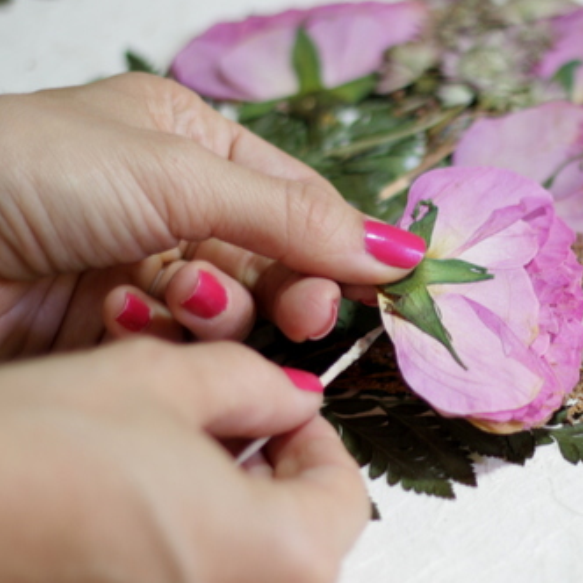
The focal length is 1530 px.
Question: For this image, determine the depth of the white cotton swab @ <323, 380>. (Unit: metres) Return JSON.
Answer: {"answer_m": 0.36}

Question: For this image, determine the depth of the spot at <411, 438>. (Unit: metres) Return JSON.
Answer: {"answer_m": 0.37}

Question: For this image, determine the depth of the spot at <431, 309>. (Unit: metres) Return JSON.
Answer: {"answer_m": 0.36}

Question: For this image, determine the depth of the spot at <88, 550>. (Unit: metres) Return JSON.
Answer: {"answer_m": 0.30}

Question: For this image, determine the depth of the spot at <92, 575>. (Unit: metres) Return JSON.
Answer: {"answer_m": 0.30}

